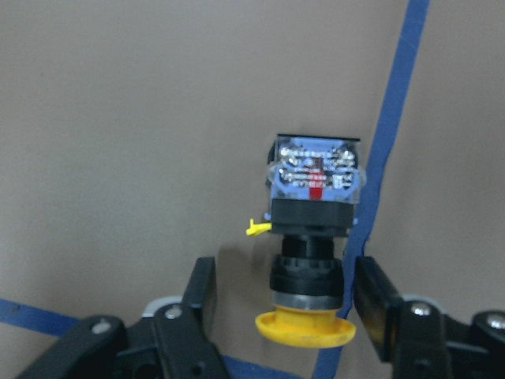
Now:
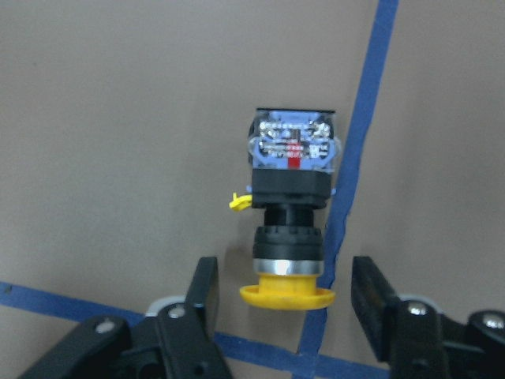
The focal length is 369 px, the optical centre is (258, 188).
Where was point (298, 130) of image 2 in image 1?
[321, 159]
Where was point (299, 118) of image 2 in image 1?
[322, 146]
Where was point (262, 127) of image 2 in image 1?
[283, 153]
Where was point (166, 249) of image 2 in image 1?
[178, 273]
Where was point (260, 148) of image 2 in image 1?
[281, 176]
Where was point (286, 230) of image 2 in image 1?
[307, 264]
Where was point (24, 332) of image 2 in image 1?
[32, 353]
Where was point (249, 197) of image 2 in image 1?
[268, 225]
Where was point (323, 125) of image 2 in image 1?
[346, 153]
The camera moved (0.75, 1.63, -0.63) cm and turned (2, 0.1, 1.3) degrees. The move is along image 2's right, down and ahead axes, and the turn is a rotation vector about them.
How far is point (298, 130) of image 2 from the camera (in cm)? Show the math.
Match in image 1: (321, 159)
Lens distortion: small
With the camera's turn undone = (321, 159) rotated by (-2, -0.1, -1.3) degrees = (320, 171)
Disparity in y = 171 - 130 = 41 px
Pixels from centre = 171 - 188 = -17 px
Depth = (focal length * move down - pixels from centre * move ahead) / disparity = (369 * 1.63 - (-17) * (-0.63)) / 41 = (601.47 - 10.71) / 41 = 590.76 / 41 = 14.4 cm
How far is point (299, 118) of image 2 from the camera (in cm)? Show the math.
Match in image 1: (322, 146)
Lens distortion: small
With the camera's turn undone = (322, 146) rotated by (-2, -0.1, -1.3) degrees = (320, 158)
Disparity in y = 158 - 118 = 40 px
Pixels from centre = 158 - 188 = -30 px
Depth = (focal length * move down - pixels from centre * move ahead) / disparity = (369 * 1.63 - (-30) * (-0.63)) / 40 = (601.47 - 18.9) / 40 = 582.57 / 40 = 14.6 cm
